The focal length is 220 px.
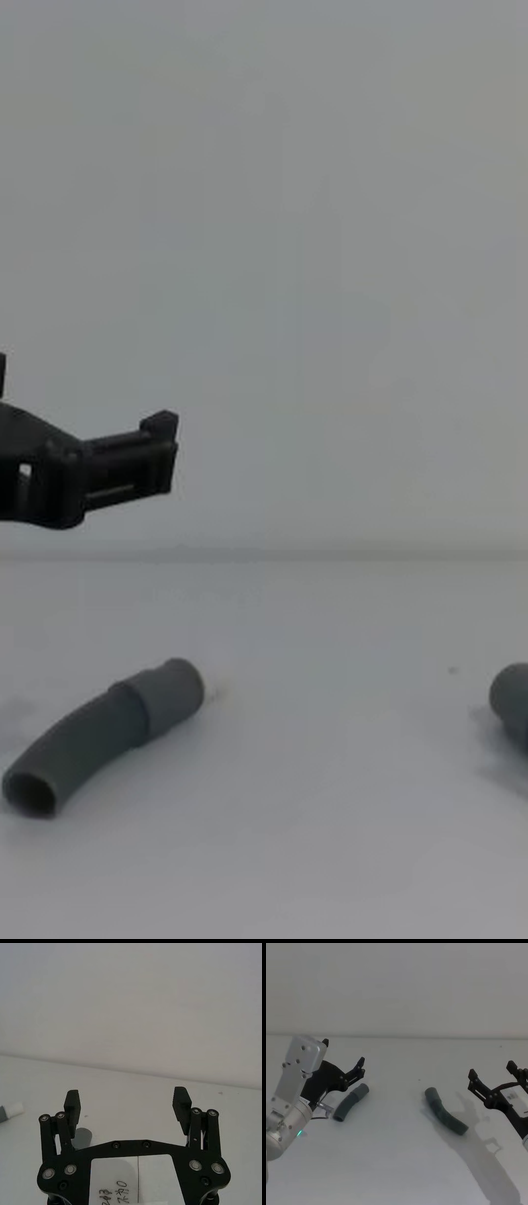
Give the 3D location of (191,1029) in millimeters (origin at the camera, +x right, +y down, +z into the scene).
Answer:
(117, -86, 421)

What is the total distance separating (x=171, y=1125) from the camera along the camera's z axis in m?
0.35

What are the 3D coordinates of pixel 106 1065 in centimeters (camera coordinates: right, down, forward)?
(-5.8, -2.0, 49.6)

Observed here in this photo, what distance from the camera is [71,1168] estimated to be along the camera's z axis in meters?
0.11

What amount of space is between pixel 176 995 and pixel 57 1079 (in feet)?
0.92

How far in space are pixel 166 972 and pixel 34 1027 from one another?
30.9 cm

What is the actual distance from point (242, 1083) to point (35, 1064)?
453mm

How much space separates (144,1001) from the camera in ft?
1.34

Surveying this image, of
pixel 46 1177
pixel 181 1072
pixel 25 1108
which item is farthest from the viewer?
pixel 181 1072

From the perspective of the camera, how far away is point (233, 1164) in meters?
0.30

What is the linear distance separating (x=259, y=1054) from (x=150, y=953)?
27.8 cm

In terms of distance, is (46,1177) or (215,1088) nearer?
(46,1177)

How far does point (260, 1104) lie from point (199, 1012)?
8.28 inches

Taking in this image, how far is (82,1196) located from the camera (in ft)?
0.31

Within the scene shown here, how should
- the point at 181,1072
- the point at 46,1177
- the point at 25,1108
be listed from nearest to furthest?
the point at 46,1177, the point at 25,1108, the point at 181,1072

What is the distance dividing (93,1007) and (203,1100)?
0.28 m

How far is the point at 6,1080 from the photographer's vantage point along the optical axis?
41.1 cm

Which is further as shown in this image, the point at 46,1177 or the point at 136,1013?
the point at 136,1013

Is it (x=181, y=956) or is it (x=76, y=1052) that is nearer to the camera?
(x=181, y=956)

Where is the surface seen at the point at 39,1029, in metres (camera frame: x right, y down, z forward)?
(-0.209, -0.103, 0.477)

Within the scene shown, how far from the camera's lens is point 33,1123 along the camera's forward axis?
1.073 ft

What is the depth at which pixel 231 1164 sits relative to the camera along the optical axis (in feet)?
0.99

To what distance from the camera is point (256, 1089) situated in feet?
1.52
